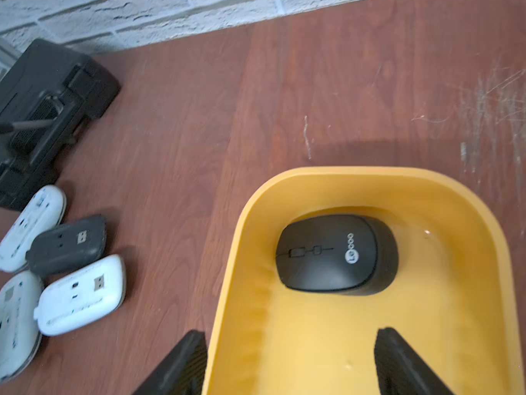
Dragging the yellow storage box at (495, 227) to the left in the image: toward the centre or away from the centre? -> Toward the centre.
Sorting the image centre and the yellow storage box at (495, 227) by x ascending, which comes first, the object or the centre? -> The centre.
